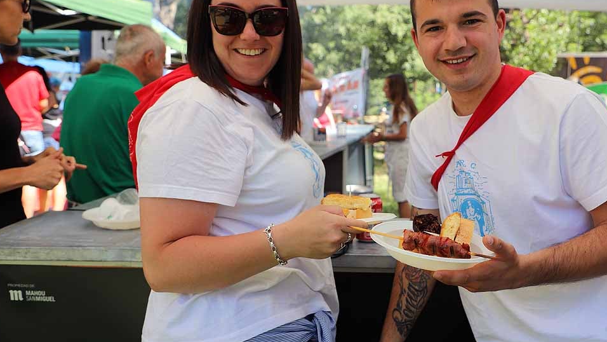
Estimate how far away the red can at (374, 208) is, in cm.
223.2
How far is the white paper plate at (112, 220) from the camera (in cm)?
261.5
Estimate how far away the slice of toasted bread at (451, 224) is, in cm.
155.5
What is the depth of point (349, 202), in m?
1.796
